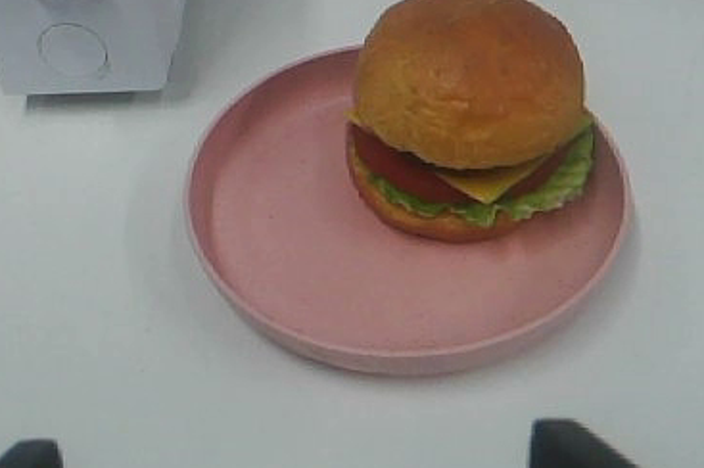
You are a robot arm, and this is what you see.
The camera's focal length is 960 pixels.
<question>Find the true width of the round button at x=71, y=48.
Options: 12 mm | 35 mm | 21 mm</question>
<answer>35 mm</answer>
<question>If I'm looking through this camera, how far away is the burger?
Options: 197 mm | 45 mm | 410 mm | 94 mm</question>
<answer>410 mm</answer>
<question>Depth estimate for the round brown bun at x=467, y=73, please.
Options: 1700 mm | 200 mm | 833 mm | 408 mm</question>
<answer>408 mm</answer>
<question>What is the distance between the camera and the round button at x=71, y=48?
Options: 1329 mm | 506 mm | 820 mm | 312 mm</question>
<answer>506 mm</answer>
